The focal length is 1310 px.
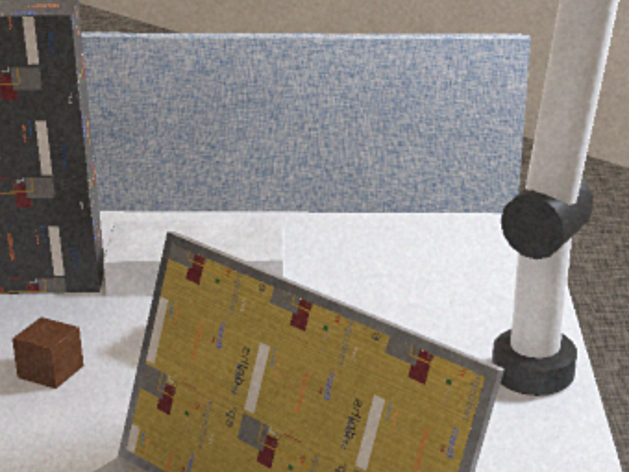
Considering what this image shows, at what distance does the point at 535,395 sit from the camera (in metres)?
1.258

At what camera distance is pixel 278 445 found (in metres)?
1.047

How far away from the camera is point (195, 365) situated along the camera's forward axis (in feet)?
3.619

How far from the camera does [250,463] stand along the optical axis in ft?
3.493

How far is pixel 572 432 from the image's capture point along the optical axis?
120.5 centimetres

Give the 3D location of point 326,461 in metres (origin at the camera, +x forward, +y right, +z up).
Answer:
(1.017, 0.009, -0.177)

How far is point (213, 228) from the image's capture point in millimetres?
1494

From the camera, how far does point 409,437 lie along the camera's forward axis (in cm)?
97.0

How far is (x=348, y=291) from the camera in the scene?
4.750 feet

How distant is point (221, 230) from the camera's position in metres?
1.490
